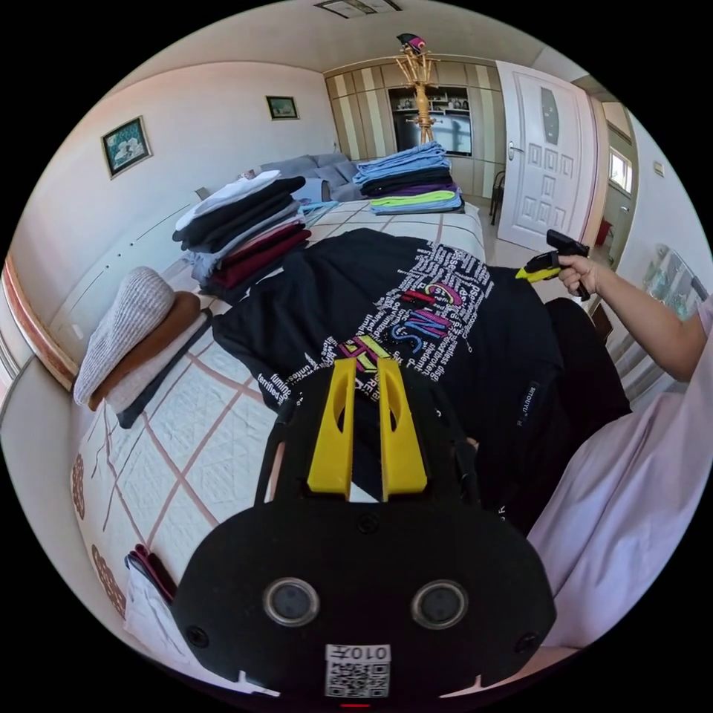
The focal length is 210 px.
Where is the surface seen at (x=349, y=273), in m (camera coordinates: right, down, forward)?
(-0.027, -0.243, 0.535)

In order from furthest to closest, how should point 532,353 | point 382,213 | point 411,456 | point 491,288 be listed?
point 382,213 > point 491,288 > point 532,353 > point 411,456

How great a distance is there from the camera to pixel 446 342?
1.226 ft

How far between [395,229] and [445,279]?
17.69 inches

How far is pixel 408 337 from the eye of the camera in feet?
1.265

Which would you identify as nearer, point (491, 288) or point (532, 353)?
point (532, 353)

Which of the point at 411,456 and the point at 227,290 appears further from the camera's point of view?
the point at 227,290

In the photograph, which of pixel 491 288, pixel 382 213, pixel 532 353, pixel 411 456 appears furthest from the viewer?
pixel 382 213

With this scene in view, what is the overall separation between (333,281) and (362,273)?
82 mm

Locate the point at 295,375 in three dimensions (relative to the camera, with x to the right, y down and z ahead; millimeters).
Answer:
(-118, 21, 373)

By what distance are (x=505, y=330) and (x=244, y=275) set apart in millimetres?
768

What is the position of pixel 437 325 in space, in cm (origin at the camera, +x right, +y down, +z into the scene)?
(15.5, -7.6, 39.7)

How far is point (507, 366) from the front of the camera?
1.155 ft

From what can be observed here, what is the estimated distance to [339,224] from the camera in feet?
2.995

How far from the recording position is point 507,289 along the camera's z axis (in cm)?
45.9

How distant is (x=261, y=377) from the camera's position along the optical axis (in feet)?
1.197

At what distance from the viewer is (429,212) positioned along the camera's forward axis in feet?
2.798

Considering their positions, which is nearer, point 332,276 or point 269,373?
point 269,373

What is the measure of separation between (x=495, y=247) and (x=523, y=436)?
2.711 metres

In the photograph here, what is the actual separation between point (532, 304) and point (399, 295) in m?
0.353

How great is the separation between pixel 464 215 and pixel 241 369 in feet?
3.824

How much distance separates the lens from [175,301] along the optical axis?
1.474 ft

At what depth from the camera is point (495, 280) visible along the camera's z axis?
487mm
